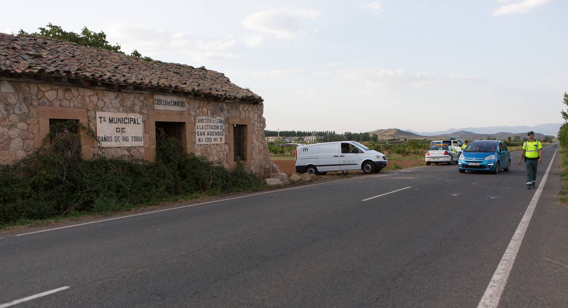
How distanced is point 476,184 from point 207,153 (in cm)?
951

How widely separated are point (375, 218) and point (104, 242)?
16.1 ft

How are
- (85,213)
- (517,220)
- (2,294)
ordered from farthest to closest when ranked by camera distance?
(85,213)
(517,220)
(2,294)

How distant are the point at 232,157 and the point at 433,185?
7.29m

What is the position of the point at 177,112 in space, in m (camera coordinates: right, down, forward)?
(-3.53, -1.38, 12.59)

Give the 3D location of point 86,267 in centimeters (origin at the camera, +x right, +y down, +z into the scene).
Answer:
(-246, 142, 475)

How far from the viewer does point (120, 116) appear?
11.1 m

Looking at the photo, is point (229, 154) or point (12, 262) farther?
point (229, 154)

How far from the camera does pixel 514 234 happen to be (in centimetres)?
624

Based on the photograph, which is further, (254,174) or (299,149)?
(299,149)

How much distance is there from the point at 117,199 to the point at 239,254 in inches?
227

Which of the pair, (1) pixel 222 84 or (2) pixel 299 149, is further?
(2) pixel 299 149

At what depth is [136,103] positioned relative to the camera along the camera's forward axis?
11469 millimetres

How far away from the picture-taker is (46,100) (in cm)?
950

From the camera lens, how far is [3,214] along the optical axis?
7824mm

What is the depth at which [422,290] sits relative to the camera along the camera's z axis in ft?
13.1

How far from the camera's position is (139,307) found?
361 centimetres

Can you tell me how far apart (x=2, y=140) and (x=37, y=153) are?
0.74 m

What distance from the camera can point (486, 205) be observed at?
898 cm

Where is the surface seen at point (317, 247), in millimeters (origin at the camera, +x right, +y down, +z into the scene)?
(479, 1363, 5520)

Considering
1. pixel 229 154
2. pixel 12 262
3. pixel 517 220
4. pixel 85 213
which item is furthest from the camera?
pixel 229 154

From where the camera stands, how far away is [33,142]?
925 cm

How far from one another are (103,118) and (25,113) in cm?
190
